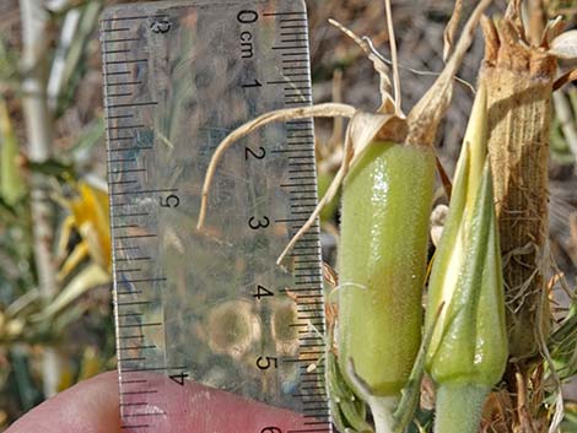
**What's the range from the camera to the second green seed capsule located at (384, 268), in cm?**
22.2 cm

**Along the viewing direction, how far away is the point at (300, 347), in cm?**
27.3 cm

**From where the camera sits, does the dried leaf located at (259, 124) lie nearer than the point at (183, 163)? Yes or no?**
yes

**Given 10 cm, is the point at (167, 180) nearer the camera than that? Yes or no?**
no

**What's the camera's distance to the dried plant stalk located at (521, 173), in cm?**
22.8 cm

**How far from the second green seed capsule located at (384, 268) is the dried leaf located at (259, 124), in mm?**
30 mm

